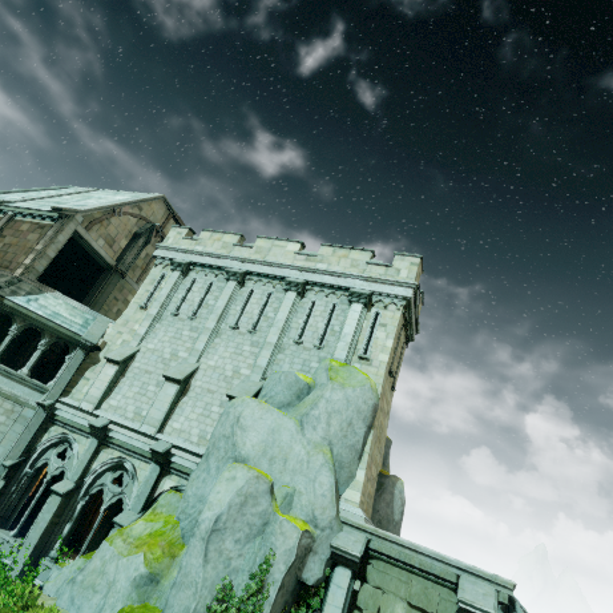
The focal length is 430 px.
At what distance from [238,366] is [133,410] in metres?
4.73

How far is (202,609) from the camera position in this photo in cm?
1105

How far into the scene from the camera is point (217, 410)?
16982 mm

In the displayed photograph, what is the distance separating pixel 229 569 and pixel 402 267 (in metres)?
12.9

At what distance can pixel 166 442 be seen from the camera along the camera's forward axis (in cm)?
1626

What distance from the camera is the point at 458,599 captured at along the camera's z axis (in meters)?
11.4

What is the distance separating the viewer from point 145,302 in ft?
70.4

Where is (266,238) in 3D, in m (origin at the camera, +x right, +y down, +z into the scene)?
(-2.07, -3.49, 21.57)

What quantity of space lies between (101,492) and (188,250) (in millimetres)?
13199

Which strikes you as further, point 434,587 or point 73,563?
point 73,563

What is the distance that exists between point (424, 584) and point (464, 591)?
1194mm

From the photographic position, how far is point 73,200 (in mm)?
26238

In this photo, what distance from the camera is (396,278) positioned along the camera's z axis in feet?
60.6

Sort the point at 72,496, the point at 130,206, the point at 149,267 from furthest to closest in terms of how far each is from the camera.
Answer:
the point at 149,267 > the point at 130,206 > the point at 72,496

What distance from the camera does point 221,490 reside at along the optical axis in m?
12.4

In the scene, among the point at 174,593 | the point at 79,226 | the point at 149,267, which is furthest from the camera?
the point at 149,267

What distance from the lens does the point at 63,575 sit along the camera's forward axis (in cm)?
1433

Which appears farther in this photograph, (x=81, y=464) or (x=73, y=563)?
(x=81, y=464)

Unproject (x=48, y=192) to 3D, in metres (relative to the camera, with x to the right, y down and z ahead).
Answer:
(-18.60, -8.25, 29.75)

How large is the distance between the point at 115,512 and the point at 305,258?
46.3 ft

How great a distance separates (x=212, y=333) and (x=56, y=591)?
407 inches

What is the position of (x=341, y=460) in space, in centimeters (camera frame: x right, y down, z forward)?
(112, 510, 1440)
